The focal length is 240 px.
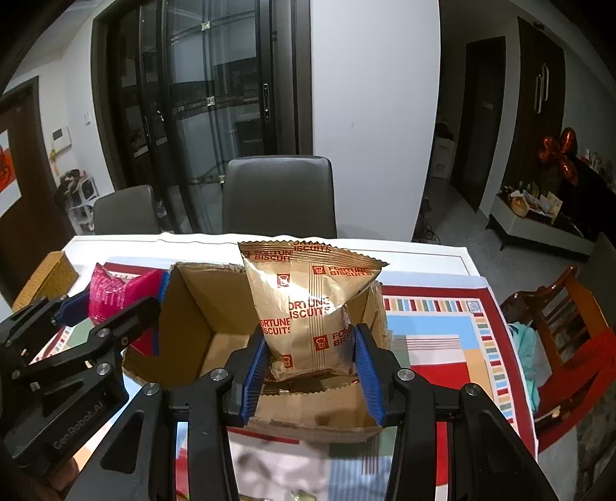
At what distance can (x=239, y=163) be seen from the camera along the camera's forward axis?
725 millimetres

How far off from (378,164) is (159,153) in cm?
144.0

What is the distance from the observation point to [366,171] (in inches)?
43.75

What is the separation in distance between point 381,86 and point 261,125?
649mm

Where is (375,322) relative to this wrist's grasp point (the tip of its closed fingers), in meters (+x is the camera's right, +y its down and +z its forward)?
(0.059, 0.017, 0.083)

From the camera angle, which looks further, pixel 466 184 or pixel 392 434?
pixel 466 184

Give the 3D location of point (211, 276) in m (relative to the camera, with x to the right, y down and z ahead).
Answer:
(-0.114, 0.013, 0.254)

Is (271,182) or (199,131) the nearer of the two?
(271,182)

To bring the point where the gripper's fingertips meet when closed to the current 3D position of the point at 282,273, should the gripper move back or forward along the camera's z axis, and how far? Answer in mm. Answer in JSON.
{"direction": "back", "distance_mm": 29}

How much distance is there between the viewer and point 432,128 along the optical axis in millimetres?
896

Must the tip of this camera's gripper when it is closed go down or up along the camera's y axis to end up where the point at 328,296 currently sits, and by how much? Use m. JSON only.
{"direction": "up", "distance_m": 0.024}

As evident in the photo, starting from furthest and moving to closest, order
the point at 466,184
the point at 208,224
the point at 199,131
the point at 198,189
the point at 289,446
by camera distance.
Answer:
the point at 466,184, the point at 208,224, the point at 198,189, the point at 199,131, the point at 289,446

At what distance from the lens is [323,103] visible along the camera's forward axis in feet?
2.98

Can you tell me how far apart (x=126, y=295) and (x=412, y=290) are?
16.96 inches

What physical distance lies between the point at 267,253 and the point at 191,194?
165.4 centimetres

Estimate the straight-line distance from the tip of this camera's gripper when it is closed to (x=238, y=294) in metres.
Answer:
0.16

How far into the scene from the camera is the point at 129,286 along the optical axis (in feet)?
0.37

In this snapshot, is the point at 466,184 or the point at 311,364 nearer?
the point at 311,364

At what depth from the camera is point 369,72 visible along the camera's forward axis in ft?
2.53

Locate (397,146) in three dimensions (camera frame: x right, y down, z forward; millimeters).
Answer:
(418, -574, 996)

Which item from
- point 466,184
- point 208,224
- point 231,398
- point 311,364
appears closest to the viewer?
point 231,398

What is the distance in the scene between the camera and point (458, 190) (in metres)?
2.60

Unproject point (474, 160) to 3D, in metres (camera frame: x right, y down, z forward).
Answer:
(1.928, -1.245, 2.130)

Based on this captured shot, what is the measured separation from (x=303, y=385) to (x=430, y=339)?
30.5 cm

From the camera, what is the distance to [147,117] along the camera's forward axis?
1.07 meters

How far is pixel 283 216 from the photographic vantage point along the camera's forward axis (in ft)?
2.50

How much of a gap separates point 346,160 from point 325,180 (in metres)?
0.48
